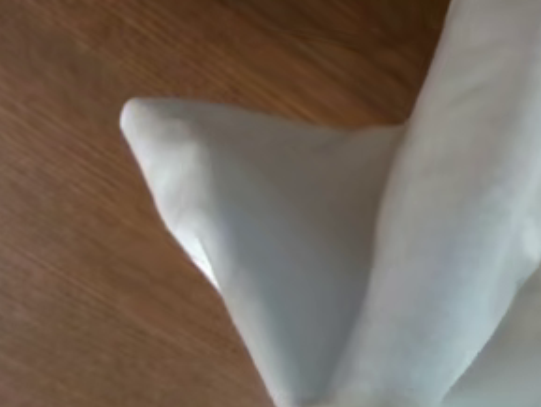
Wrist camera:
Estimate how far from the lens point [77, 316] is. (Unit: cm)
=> 22.3 cm.
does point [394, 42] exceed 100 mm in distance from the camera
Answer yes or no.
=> Yes.
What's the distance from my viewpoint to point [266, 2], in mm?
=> 207 mm.
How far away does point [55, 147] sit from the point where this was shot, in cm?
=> 21.5 cm.
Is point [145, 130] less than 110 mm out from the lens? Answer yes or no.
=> No.
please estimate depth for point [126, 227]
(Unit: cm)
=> 21.8 cm.
